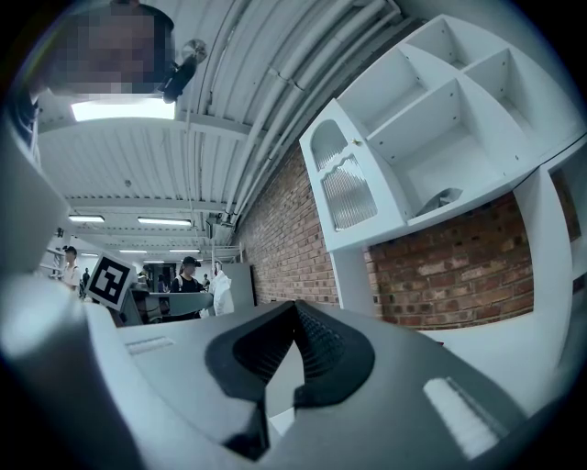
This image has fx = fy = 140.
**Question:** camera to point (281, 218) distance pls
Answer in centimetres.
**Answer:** Somewhere near 151.5cm.

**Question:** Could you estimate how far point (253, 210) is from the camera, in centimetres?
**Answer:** 237.7cm or so.

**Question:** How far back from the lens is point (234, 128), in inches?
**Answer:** 48.4in.

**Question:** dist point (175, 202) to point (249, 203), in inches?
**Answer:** Somewhere around 61.0in.

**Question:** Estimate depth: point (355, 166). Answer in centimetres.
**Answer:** Maybe 44.2cm.

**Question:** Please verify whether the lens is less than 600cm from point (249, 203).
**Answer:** yes

